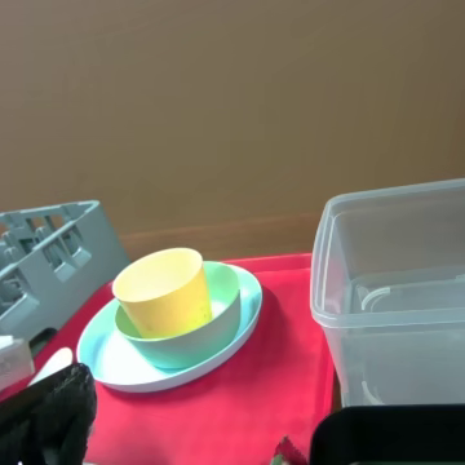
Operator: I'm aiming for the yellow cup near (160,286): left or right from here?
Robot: Left
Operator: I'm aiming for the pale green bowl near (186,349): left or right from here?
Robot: Left
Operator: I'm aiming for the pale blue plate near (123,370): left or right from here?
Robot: Left
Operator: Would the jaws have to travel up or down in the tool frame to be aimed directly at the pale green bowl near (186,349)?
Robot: Down
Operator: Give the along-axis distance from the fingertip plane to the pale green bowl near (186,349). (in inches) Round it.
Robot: About 8 in
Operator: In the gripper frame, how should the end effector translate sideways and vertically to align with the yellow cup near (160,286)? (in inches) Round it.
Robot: Left 4 in; down 4 in
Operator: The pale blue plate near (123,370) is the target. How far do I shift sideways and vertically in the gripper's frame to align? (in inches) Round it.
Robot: Left 6 in; down 8 in
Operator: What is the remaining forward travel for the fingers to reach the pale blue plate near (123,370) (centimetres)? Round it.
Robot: About 22 cm
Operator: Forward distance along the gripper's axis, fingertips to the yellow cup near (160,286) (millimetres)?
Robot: About 221 mm
